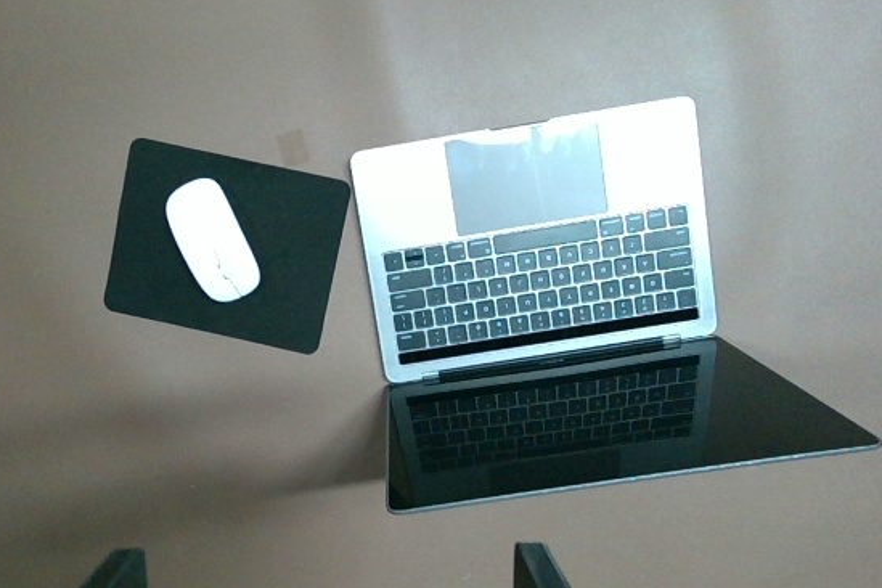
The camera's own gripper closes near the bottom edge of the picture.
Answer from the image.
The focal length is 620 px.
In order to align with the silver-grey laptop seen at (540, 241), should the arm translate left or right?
right
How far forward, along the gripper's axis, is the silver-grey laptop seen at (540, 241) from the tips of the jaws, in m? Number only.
0.400
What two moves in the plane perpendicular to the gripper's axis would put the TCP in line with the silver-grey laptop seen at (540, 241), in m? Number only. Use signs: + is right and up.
0.159, 0.102
